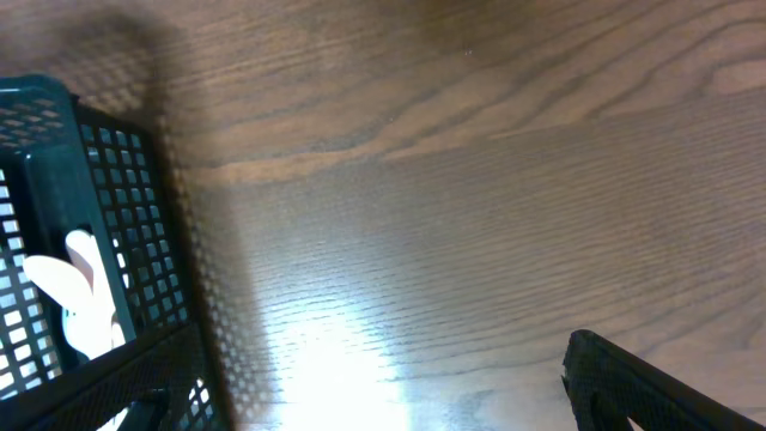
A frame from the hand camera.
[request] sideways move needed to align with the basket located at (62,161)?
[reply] left: 23cm
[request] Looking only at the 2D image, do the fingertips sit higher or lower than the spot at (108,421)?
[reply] higher
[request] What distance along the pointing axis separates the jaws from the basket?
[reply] 20cm
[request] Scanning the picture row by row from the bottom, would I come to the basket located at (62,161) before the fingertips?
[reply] no
